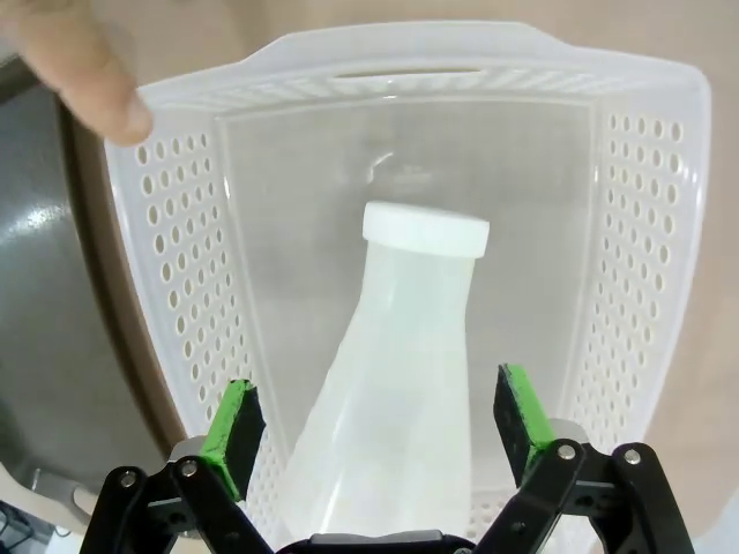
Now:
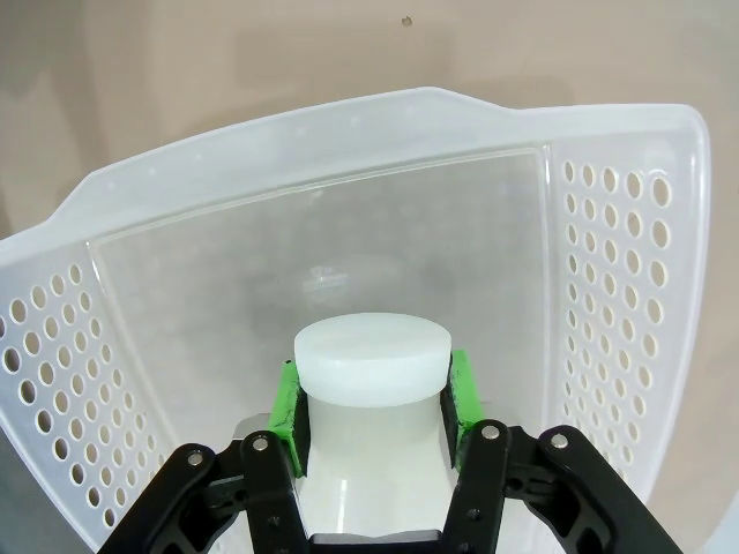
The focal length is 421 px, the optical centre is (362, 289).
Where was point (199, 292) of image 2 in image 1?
[309, 172]
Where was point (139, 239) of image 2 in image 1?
[265, 124]
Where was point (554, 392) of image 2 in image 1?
[584, 312]
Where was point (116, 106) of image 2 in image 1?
[261, 18]
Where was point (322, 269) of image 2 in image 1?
[414, 167]
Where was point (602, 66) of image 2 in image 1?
[648, 51]
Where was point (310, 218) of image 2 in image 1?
[411, 126]
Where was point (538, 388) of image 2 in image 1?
[571, 304]
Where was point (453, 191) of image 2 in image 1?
[523, 123]
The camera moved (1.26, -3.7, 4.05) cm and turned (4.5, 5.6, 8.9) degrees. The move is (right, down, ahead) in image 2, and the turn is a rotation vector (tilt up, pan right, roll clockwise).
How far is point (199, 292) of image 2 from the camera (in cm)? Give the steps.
Same point in image 1: (309, 172)
Lens distortion: too large to triangulate
Estimated depth ≈ 16.3 cm
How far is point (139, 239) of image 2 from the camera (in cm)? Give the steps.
Same point in image 1: (265, 124)
Lens distortion: too large to triangulate
Estimated depth ≈ 15.6 cm
